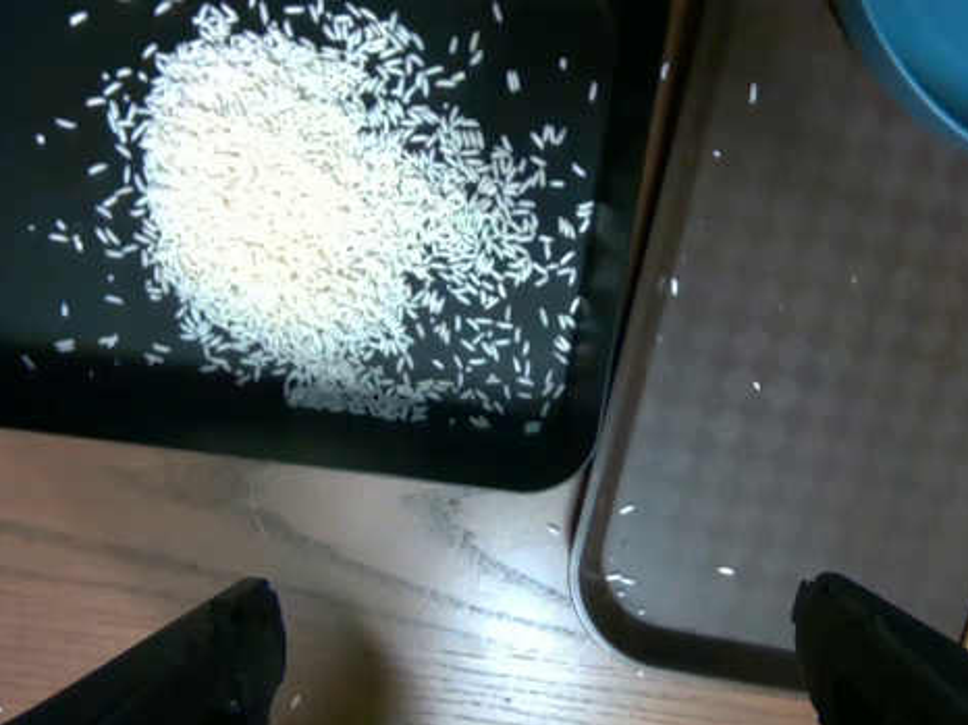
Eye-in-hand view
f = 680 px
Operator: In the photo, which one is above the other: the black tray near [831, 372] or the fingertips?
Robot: the black tray near [831, 372]
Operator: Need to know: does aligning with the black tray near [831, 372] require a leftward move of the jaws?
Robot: no
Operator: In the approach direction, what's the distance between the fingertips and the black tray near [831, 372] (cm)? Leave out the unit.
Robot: 17.1
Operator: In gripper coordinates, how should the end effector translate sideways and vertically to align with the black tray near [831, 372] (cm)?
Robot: right by 11.9 / down by 4.5
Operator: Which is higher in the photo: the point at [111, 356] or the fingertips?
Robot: the point at [111, 356]
